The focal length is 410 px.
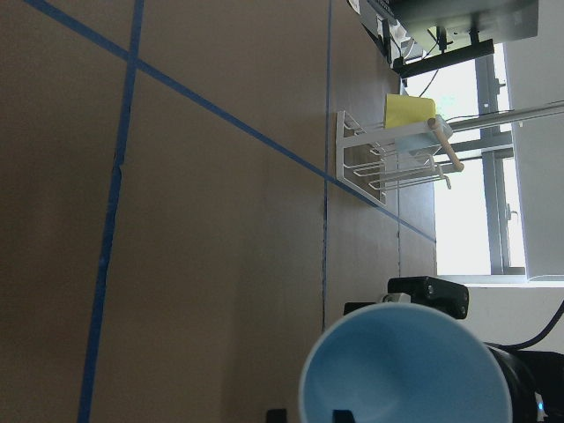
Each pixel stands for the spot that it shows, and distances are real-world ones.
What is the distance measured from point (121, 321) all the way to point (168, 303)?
0.173ft

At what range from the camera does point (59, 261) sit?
0.306m

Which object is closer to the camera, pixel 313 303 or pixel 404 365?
pixel 404 365

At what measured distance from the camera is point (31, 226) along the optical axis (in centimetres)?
29.0

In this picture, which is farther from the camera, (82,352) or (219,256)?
(219,256)

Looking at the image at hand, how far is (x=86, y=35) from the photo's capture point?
0.339 metres

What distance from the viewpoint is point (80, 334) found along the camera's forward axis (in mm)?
314

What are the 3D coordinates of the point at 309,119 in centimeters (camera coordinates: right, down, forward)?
(4.4, -15.3, 66.5)

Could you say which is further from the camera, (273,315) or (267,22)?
(267,22)

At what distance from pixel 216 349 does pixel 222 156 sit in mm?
214

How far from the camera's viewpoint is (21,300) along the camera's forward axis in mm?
281

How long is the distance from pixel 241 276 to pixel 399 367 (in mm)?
271

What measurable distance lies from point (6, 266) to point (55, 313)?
0.162ft

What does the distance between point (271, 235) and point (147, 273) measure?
20.7cm

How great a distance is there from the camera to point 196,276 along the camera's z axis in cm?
42.3

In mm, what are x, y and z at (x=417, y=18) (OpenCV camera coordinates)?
(350, -509, 1063)

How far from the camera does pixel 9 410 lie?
26.9 centimetres

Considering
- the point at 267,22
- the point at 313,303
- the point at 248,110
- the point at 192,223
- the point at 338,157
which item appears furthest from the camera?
the point at 338,157

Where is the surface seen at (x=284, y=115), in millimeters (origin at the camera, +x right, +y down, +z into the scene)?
(2, -143, 598)

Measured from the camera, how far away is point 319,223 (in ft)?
2.183

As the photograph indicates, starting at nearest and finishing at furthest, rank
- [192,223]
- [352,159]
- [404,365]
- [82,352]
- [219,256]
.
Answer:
[404,365], [82,352], [192,223], [219,256], [352,159]

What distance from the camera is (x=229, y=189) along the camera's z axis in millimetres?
479

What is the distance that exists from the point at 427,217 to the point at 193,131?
1023 mm
